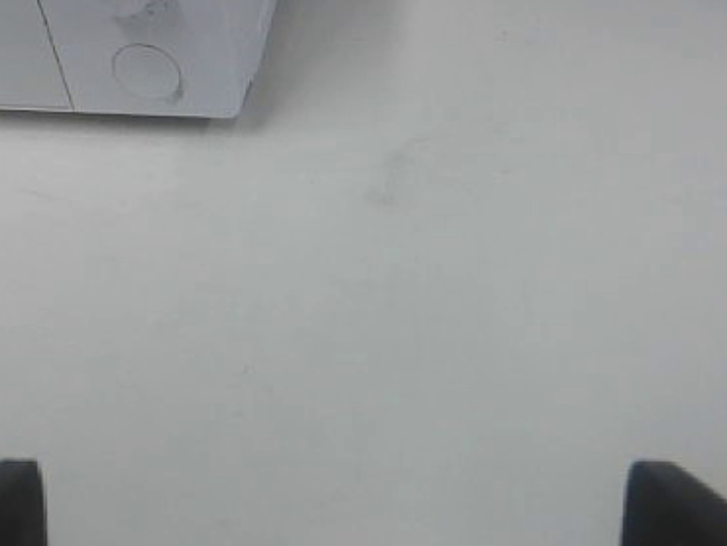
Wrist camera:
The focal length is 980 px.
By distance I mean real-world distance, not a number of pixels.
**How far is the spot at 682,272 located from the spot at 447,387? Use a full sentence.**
A straight line from the spot at 682,272 to the spot at 447,387 would be 0.133 m long.

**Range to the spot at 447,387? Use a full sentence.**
The camera sees the spot at 447,387 at a depth of 0.427 m.

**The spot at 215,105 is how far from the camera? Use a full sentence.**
In camera coordinates, the spot at 215,105 has a depth of 0.523 m.

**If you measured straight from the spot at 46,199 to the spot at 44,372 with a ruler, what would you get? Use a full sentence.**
Measured point to point, the spot at 46,199 and the spot at 44,372 are 0.115 m apart.

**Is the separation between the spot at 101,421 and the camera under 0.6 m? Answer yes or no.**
Yes

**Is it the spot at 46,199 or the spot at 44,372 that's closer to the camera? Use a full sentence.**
Between the spot at 46,199 and the spot at 44,372, the one that comes first in depth is the spot at 44,372.

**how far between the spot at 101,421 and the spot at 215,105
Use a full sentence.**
A straight line from the spot at 101,421 to the spot at 215,105 would be 0.189 m long.

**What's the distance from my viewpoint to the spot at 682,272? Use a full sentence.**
The distance between the lens and the spot at 682,272 is 0.471 m.

